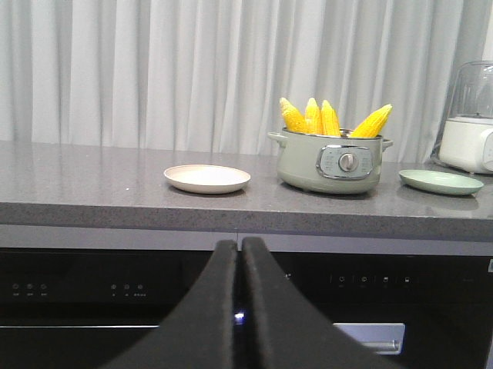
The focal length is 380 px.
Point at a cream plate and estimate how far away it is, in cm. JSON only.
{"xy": [464, 187], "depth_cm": 89.8}
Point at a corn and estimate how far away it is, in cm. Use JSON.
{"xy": [368, 128], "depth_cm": 93.0}
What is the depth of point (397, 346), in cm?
81.5
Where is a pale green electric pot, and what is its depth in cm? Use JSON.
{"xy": [329, 164], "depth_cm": 81.8}
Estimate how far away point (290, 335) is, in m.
0.07
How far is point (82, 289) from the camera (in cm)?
70.6
